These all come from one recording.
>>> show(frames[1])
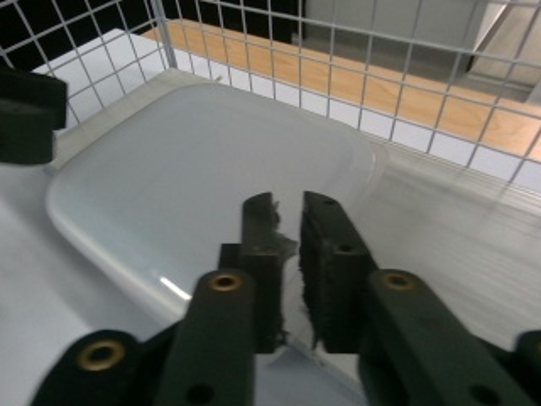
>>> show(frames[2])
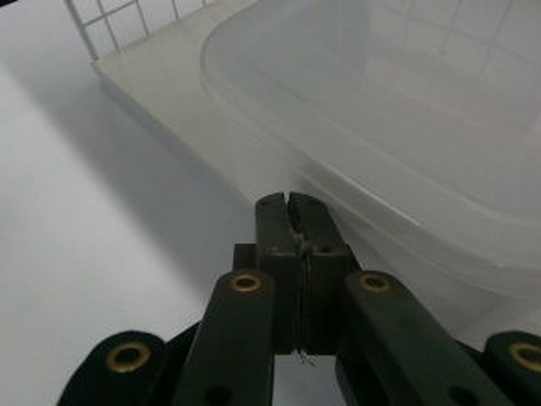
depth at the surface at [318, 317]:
7.8 centimetres
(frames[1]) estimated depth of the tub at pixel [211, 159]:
16.6 centimetres
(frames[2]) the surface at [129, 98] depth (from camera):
20.8 centimetres
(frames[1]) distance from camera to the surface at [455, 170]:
23.5 centimetres
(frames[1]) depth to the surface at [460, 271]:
18.8 centimetres
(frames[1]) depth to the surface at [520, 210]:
21.0 centimetres
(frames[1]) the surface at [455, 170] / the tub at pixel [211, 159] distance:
15.8 centimetres
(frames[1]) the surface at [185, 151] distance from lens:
16.9 centimetres
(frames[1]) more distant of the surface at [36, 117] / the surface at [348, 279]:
the surface at [36, 117]
